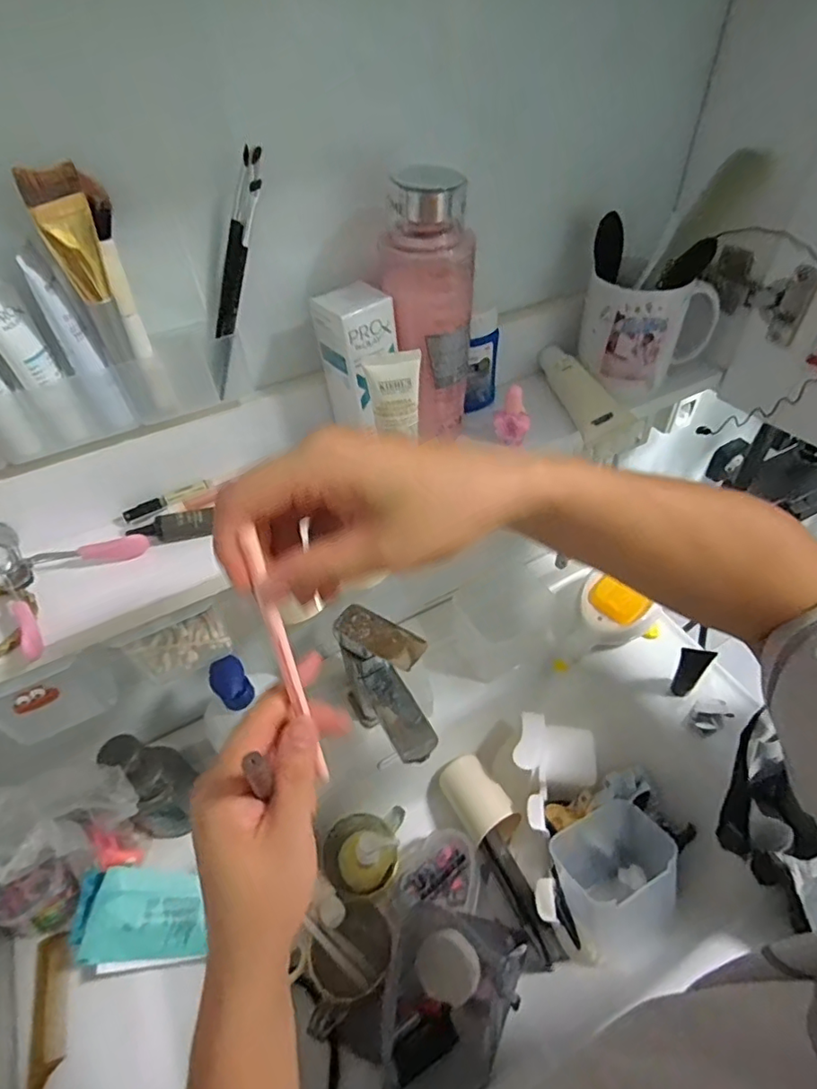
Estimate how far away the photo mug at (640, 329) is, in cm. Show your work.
Edges: (578, 337), (713, 336)
Actual size ≈ 11.8 cm
Size in pixels = √((713 − 578)² + (337 − 336)²) = 135 px
Focal length ≈ 550 px
Distance from the camera = focal length × actual size ÷ size in pixels = 550 × 11.8 ÷ 135 = 48.1 cm
